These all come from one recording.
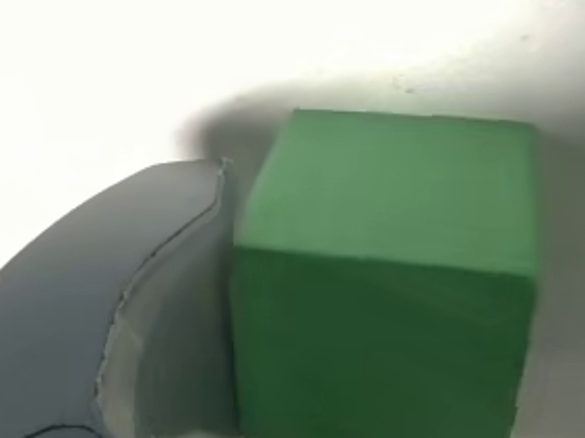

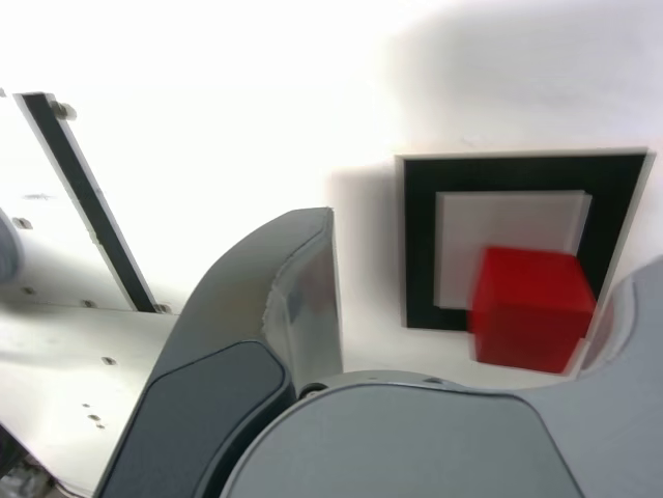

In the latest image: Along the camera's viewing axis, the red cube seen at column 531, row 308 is 16 cm out.
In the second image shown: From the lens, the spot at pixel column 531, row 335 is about 17 cm away.
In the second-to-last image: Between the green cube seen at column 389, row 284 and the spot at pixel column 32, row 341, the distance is 5 cm.
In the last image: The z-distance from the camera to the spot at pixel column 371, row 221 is 20 cm.
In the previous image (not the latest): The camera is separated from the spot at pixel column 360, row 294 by 11 cm.
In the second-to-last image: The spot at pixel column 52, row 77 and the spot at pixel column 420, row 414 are 9 cm apart.
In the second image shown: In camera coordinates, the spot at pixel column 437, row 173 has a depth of 18 cm.
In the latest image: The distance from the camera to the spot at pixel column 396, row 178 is 19 cm.
